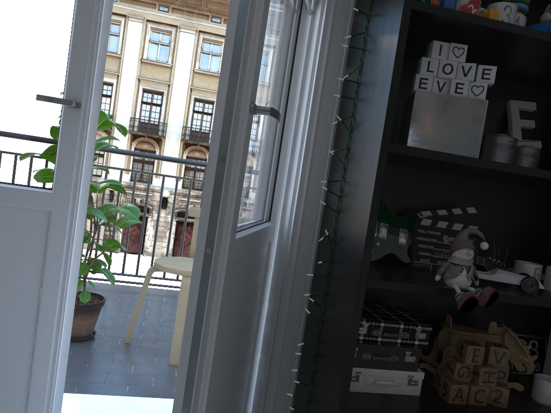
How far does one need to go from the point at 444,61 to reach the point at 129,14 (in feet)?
78.1

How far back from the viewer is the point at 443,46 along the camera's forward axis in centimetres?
110

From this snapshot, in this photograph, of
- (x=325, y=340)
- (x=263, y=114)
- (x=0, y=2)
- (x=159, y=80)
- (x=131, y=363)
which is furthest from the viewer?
(x=159, y=80)

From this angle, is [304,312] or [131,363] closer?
[304,312]

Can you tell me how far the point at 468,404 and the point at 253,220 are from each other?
2.36 feet

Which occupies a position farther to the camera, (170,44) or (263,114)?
(170,44)

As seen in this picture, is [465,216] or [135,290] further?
[135,290]

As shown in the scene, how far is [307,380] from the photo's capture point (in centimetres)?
130

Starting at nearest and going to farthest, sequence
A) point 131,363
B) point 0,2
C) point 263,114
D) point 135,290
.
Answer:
point 263,114
point 0,2
point 131,363
point 135,290

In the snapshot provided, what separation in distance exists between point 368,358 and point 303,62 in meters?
0.90

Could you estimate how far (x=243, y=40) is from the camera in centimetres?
92

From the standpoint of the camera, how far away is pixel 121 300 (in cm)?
314

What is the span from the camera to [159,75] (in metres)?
22.7

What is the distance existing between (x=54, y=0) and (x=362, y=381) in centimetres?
134

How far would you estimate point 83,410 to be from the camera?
1.68m

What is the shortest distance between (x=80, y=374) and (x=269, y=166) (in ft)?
4.39

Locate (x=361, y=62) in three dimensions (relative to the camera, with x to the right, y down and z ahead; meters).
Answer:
(0.22, -0.38, 1.21)

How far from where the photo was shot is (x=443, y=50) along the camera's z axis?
1.11 m

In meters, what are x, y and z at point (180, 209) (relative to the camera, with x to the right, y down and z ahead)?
(-4.64, -0.05, 23.29)

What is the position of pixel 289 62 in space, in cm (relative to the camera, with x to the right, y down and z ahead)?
(4, -42, 137)

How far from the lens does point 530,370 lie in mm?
1369

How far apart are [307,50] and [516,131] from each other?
67 cm

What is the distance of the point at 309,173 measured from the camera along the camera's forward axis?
1373 millimetres
